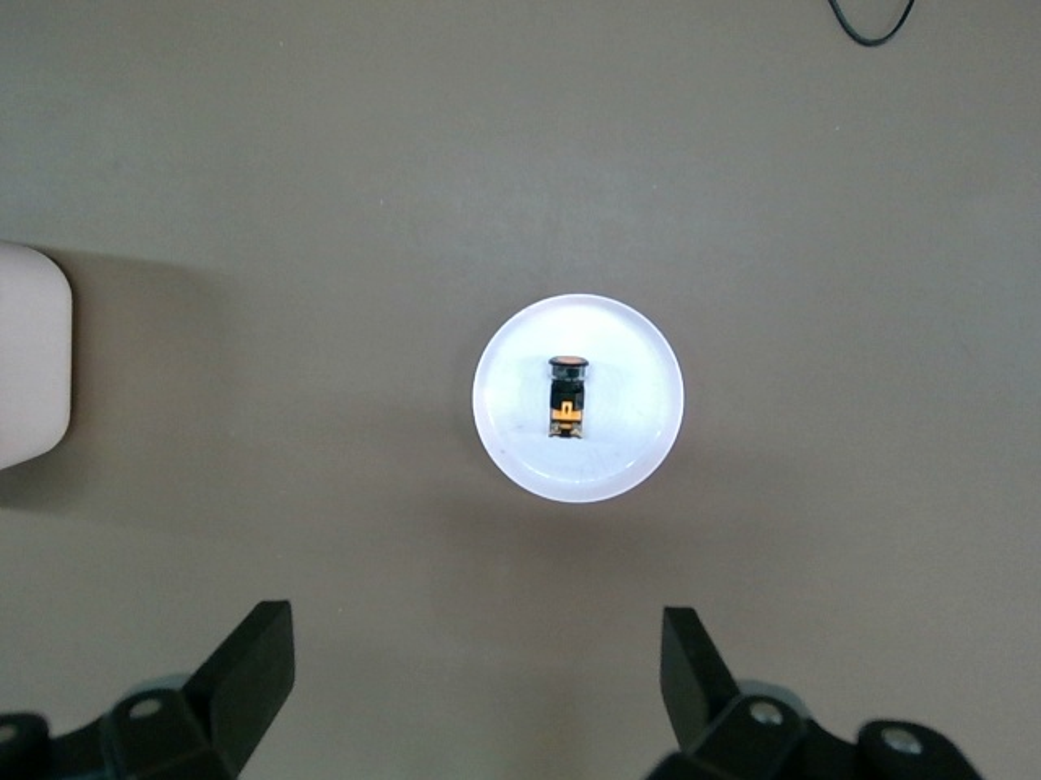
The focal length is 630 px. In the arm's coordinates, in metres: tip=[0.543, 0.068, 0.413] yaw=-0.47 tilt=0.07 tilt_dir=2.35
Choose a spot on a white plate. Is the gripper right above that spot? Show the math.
White plate: pixel (635, 381)
Where the gripper would land: (539, 416)
Error right in the picture ~ 0.086 m
Error up in the picture ~ 0.031 m
Picture right, in the arm's axes = (cos(yaw), sin(yaw)) = (cos(-0.47), sin(-0.47)) = (0.892, -0.453)
Picture up, in the arm's axes = (-sin(yaw), cos(yaw)) = (0.453, 0.892)
Move = error right * picture right + error up * picture up = 0.086 * (0.892, -0.453) + 0.031 * (0.453, 0.892) = (0.091, -0.011) m
Goal = tip + move = (0.543, 0.068) + (0.091, -0.011) = (0.634, 0.057) m
Distance to move = sqrt(0.091**2 + (-0.011)**2) = 0.092 m
Lined up (within 0.02 m)? 0.092 >= 0.02, so no
